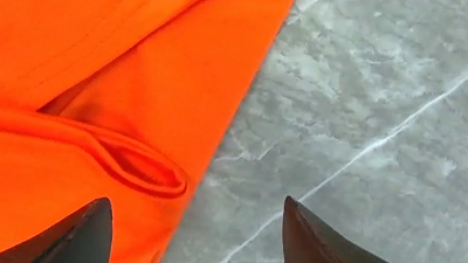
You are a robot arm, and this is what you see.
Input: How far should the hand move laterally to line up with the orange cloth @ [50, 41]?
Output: 6.2 cm to the left
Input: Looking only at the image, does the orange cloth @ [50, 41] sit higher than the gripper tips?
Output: yes
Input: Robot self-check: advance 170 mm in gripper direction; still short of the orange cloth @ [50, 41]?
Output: no
